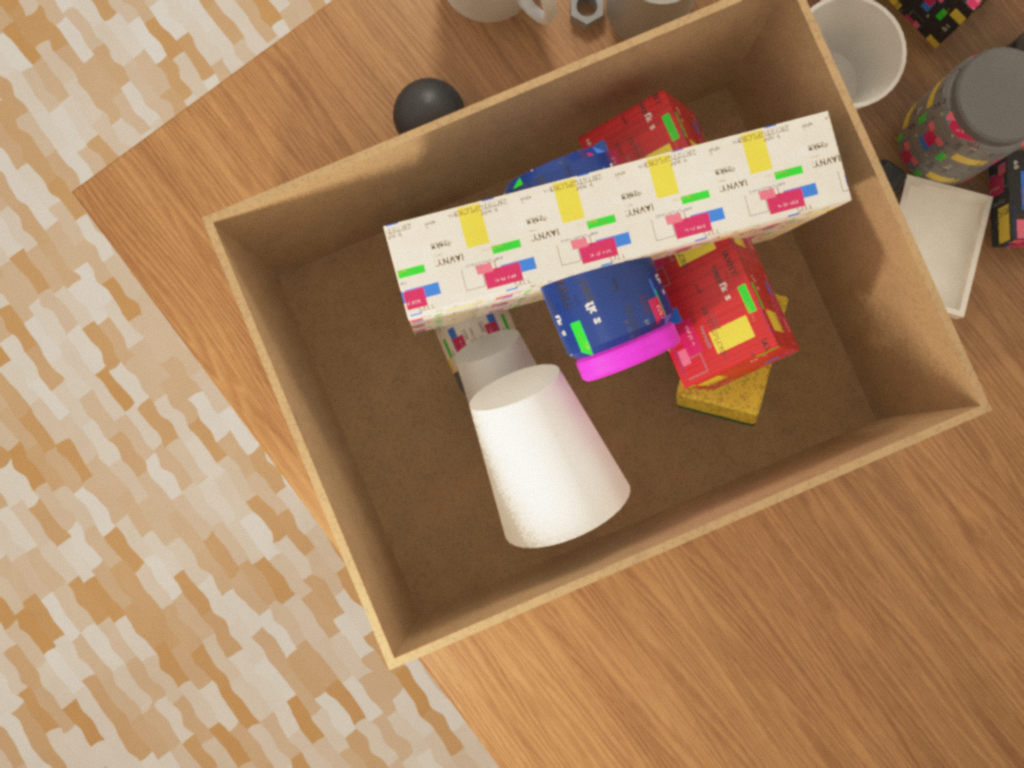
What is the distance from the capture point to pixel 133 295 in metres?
1.585

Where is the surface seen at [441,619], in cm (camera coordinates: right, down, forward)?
(-4.9, 16.4, 85.9)

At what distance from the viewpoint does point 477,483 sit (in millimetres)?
969

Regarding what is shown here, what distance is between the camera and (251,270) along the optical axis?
2.763ft

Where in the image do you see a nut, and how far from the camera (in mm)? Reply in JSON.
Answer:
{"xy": [586, 20], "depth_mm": 982}

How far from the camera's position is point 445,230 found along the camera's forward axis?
73.9 centimetres

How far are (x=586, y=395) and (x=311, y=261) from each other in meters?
0.242

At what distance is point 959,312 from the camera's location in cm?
96.6

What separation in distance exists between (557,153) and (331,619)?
804mm

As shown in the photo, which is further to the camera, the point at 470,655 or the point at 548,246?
the point at 470,655

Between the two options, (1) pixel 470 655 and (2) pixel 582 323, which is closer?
(2) pixel 582 323

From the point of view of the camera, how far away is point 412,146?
783 mm

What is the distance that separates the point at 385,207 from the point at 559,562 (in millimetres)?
290

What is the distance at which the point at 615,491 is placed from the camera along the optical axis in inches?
31.56

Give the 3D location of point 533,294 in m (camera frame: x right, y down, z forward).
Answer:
(0.015, -0.061, 0.838)

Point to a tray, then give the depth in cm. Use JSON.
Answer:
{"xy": [946, 234], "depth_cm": 98.3}

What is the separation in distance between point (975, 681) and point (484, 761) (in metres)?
0.746

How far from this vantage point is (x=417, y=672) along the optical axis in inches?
61.18

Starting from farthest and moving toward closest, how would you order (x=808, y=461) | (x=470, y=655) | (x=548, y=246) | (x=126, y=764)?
(x=126, y=764) → (x=470, y=655) → (x=808, y=461) → (x=548, y=246)
